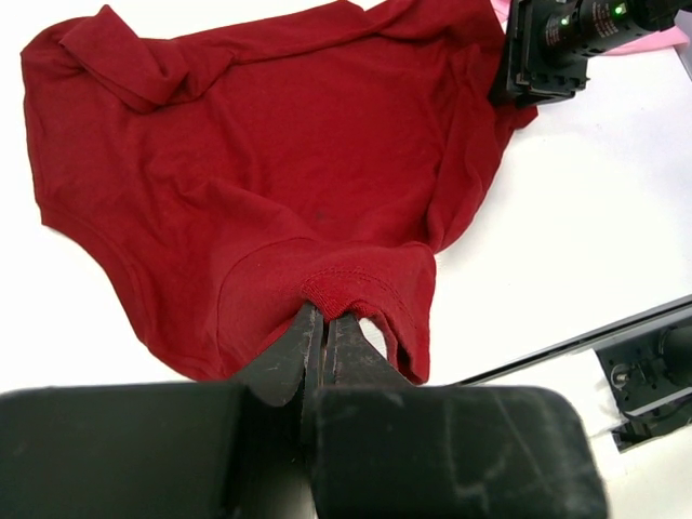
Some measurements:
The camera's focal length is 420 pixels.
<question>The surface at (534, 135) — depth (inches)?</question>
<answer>21.1 inches</answer>
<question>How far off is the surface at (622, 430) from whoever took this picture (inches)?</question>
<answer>18.4 inches</answer>
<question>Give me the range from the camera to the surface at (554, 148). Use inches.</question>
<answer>21.1 inches</answer>
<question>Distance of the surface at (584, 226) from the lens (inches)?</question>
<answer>20.3 inches</answer>
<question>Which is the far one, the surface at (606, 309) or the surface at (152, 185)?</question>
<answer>the surface at (606, 309)</answer>
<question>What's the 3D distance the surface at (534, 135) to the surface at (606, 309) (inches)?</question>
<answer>9.1 inches</answer>
